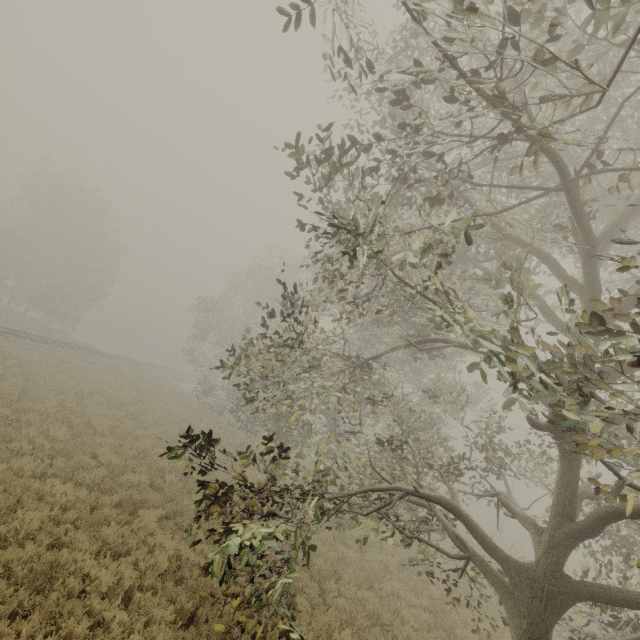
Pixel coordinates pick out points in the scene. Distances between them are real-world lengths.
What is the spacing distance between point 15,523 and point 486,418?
1060cm

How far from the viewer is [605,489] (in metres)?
3.29

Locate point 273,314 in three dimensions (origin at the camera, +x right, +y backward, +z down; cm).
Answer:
(-85, -586, -10)

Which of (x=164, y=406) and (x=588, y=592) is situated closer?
(x=588, y=592)

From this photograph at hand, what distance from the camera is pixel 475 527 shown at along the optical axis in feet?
18.3

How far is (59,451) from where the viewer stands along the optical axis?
9742 mm

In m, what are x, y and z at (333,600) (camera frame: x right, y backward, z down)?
(0.36, -8.59, 7.53)

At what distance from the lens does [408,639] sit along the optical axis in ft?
27.8

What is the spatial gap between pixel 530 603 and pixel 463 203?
703 cm

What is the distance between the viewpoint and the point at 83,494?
26.3 ft

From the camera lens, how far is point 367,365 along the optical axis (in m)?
8.85

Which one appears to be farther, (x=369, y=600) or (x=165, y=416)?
(x=165, y=416)

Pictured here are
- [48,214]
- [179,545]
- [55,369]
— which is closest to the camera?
[179,545]

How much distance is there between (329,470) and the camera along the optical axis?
6.12 m

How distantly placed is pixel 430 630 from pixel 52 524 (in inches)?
420

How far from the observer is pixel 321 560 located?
972cm

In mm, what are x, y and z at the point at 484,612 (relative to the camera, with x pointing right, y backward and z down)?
(6406, -12461, 11390)

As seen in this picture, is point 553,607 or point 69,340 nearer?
point 553,607

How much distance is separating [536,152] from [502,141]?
65 cm

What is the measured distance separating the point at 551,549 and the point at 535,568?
40 cm

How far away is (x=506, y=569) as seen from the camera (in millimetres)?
5211

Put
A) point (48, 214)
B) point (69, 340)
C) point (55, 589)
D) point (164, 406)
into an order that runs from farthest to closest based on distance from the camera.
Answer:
point (69, 340), point (48, 214), point (164, 406), point (55, 589)

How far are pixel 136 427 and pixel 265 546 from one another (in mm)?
13547
